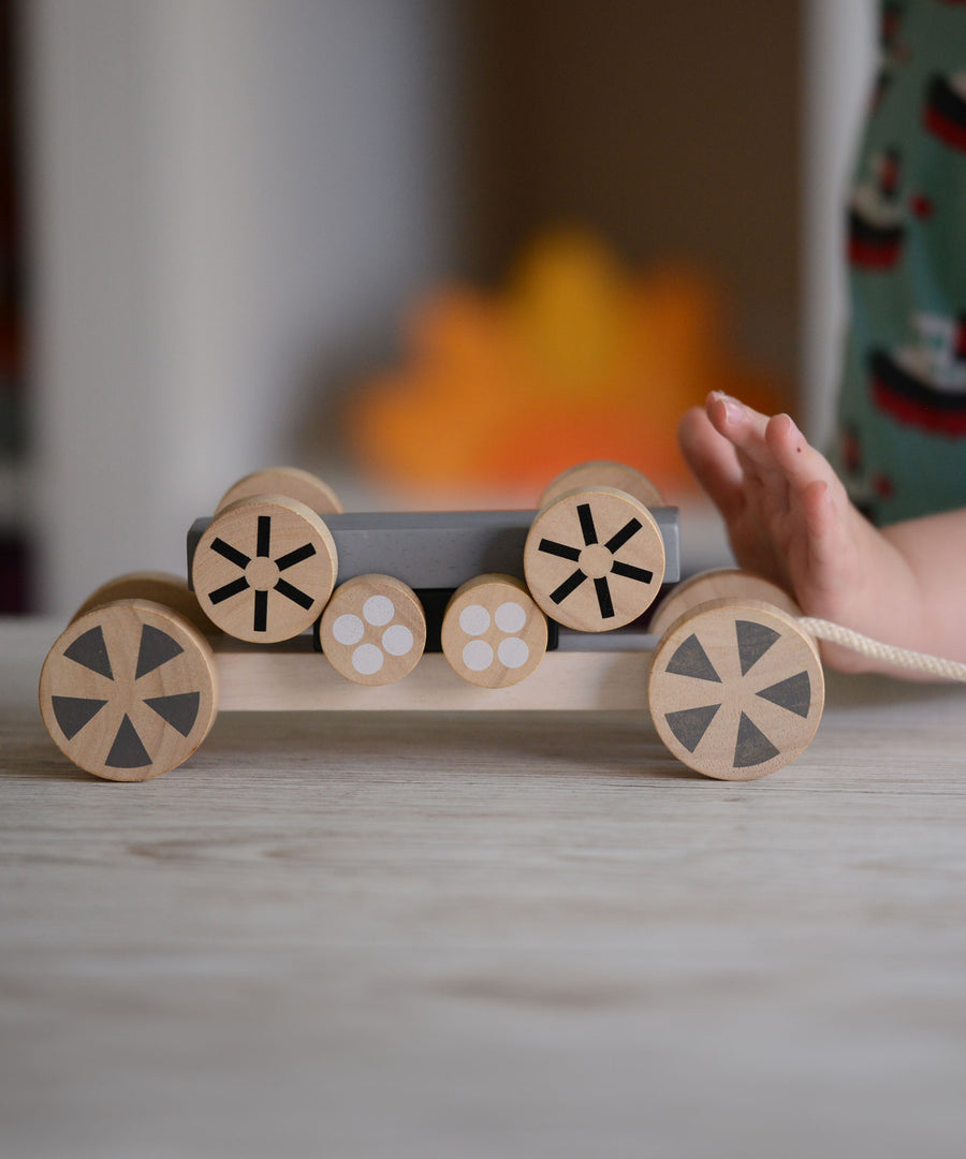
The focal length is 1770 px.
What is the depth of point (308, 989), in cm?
43.8
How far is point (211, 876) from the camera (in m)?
0.498
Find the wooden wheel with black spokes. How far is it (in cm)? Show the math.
Position in the image: (264, 568)
Opposite edges: (228, 632), (303, 503)
Apparent size = √((303 - 228)² + (632 - 503)²) = 149 px
True size ≈ 4.8 cm
Depth = focal length · true size / apparent size = 1770 · 4.8 / 149 = 57.0 cm
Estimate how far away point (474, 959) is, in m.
0.450
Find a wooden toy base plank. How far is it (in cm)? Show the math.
Position in the image: (423, 683)
Opposite edges: (221, 683), (646, 686)
Apparent size = √((646 - 221)² + (686 - 683)²) = 425 px
True size ≈ 14.2 cm
Depth = focal length · true size / apparent size = 1770 · 14.2 / 425 = 59.1 cm
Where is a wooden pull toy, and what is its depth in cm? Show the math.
Position in the image: (443, 629)
Opposite edges: (54, 643), (965, 671)
Apparent size = √((965 - 54)² + (671 - 643)²) = 911 px
True size ≈ 29.6 cm
Depth = focal length · true size / apparent size = 1770 · 29.6 / 911 = 57.5 cm
